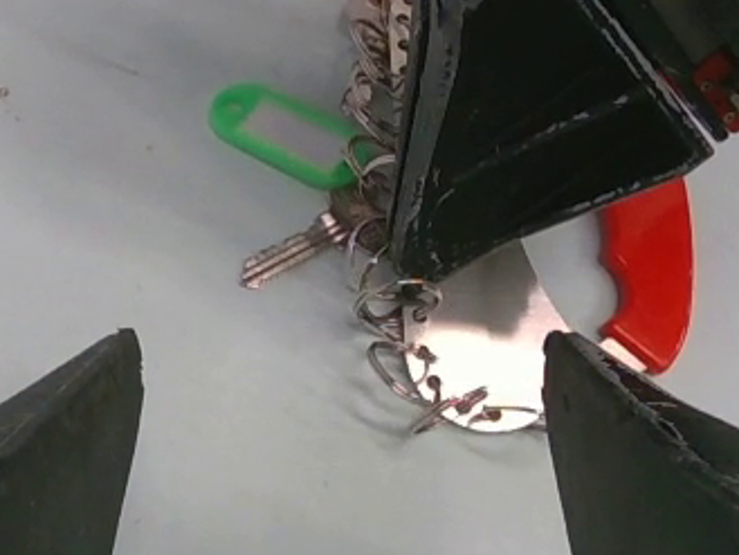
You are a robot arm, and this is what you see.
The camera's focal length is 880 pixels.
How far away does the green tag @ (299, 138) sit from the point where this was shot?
26.2 cm
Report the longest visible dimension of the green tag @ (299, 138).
4.3 cm
